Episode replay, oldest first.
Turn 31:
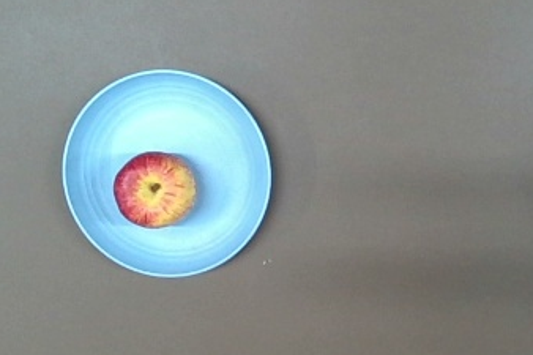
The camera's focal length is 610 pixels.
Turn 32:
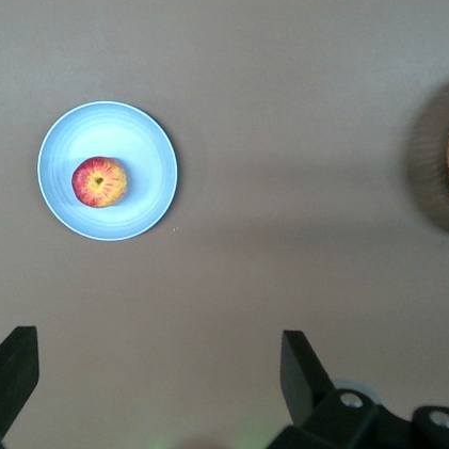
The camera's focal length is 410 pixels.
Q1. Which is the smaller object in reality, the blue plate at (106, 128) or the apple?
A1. the apple

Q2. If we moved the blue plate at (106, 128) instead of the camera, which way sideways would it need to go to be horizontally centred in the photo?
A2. right

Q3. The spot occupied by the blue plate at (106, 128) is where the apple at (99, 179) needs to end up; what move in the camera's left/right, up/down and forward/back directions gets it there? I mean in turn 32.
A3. right 0 inches, up 3 inches, forward 2 inches

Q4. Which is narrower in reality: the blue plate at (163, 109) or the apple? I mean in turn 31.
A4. the apple

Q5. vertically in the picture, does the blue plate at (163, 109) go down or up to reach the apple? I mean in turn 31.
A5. down

